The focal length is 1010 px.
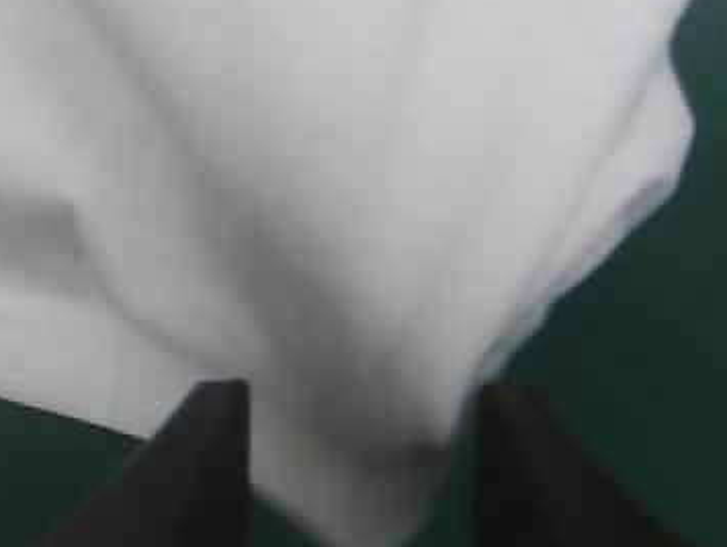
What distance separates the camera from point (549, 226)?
140 millimetres

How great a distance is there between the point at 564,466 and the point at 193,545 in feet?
0.116

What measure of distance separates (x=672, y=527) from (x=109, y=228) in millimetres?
105

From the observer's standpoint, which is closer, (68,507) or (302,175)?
(302,175)

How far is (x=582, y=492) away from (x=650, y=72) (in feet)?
0.219

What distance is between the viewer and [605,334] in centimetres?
16.4

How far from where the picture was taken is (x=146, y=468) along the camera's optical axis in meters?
0.097

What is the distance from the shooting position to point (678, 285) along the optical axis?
0.520 feet

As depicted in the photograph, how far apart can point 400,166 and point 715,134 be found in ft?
0.153

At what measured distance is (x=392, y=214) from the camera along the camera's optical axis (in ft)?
0.472

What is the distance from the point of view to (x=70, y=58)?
15.4 centimetres

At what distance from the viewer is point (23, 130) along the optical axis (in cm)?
15.8

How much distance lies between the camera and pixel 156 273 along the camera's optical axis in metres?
0.161

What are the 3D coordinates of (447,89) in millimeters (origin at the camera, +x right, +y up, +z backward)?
(12, 25, -138)

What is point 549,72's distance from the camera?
13.6 centimetres

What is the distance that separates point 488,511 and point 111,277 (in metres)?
0.077

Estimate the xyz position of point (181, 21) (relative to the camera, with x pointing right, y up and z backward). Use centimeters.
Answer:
(-2.6, 3.6, -14.4)

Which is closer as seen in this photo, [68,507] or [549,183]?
[549,183]

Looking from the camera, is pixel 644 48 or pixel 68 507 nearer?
pixel 644 48

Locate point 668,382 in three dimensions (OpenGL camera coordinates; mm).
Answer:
(49, -17, -165)

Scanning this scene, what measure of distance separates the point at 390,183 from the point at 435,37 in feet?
0.070
